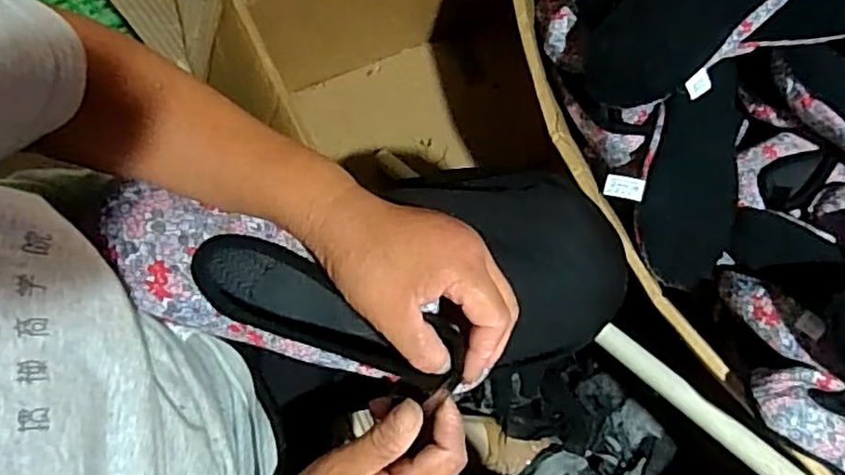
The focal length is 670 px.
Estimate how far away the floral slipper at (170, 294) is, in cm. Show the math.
Edge pixels: (108, 198), (398, 377)
True size across the line of sight ≈ 20.1 cm
Size in pixels = √((398 - 108)² + (377 - 198)²) = 341 px
Depth = focal length × true size / size in pixels = 670 × 20.1 / 341 = 39.5 cm
